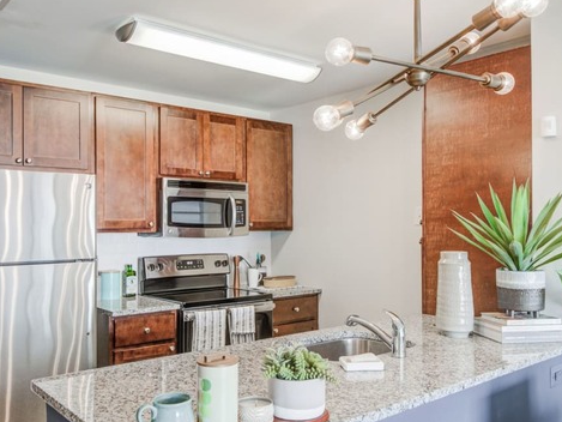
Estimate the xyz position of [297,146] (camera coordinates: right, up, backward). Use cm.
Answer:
(14, 54, -441)

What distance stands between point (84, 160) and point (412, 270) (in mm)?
2259

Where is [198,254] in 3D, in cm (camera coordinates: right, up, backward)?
(-66, -35, -411)

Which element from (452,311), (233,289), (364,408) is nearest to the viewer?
(364,408)

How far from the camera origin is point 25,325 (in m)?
2.67

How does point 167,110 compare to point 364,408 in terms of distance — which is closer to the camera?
point 364,408

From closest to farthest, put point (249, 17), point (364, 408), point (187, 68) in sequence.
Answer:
point (364, 408), point (249, 17), point (187, 68)

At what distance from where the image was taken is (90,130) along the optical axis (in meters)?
3.35

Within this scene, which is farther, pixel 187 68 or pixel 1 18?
pixel 187 68

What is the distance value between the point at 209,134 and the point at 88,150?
0.93m

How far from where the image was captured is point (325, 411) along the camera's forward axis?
1.29 meters

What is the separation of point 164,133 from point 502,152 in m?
2.24

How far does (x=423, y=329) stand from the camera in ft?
7.87

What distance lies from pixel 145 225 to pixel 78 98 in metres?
0.93

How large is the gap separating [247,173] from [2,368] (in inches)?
86.7

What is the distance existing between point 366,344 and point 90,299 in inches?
61.4

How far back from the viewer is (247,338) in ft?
11.9

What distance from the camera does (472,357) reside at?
6.16 ft

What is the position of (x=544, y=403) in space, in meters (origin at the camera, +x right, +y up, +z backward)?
(1.04, -0.76, -2.04)

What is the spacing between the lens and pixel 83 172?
331 cm

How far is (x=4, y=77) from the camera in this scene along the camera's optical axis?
328cm

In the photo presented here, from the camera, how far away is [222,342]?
3443 mm

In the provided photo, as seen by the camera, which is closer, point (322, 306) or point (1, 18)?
point (1, 18)
